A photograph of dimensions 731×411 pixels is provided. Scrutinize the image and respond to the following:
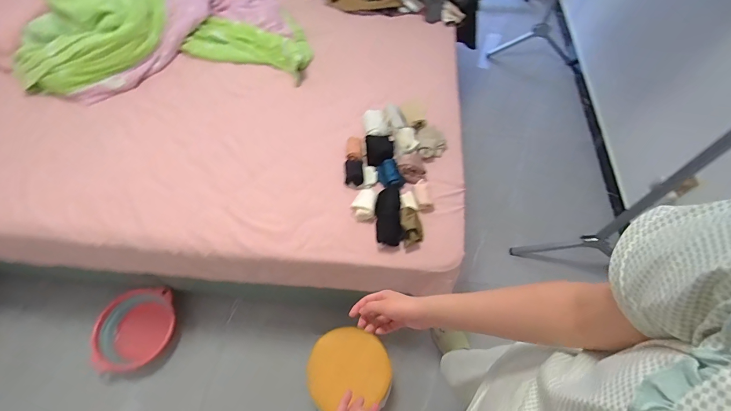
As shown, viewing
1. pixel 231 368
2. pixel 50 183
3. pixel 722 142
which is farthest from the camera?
pixel 231 368

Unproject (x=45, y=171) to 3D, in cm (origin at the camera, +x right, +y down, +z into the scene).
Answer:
(-88.1, -9.2, 96.3)

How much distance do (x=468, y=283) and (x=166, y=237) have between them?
1119mm

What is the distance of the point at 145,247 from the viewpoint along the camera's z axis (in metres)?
0.903

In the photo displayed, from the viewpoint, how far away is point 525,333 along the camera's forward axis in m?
0.427

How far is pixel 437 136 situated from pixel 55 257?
119.1 centimetres

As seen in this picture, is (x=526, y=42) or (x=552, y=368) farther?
(x=526, y=42)

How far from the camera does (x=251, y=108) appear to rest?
3.776 ft

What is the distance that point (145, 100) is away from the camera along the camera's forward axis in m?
1.150

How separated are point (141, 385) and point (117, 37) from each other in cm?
115.0

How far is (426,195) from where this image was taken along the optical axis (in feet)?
3.051

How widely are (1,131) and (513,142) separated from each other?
2001 mm

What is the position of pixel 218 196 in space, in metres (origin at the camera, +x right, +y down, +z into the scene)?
(-0.408, -0.025, 0.973)

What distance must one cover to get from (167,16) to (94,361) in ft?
4.044

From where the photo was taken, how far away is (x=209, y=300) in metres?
1.348

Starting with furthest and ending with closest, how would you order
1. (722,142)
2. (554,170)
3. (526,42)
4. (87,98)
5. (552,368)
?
(526,42)
(554,170)
(87,98)
(722,142)
(552,368)

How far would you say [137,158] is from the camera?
1033 millimetres

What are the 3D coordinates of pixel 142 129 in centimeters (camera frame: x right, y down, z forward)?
(-69.4, -23.8, 109.0)

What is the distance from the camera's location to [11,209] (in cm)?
88.7

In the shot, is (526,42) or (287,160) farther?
(526,42)

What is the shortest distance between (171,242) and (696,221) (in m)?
0.988

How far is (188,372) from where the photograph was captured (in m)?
1.266

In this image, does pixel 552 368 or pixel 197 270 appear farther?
pixel 197 270
